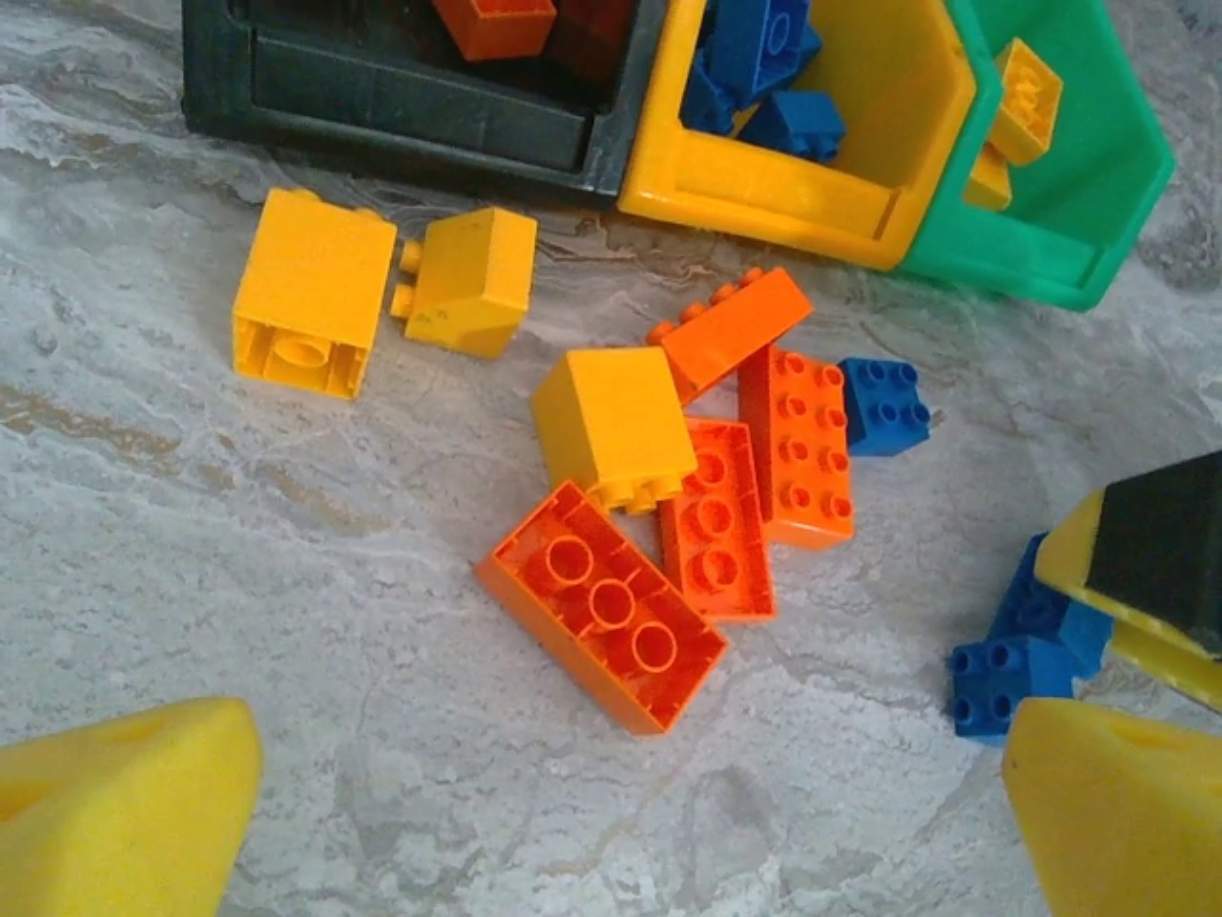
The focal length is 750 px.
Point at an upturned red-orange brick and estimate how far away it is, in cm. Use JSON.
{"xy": [602, 606], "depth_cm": 20.2}
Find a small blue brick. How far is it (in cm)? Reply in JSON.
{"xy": [886, 404], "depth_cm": 26.6}
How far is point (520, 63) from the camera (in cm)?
27.6
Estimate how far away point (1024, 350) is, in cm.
35.6
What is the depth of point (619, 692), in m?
0.188
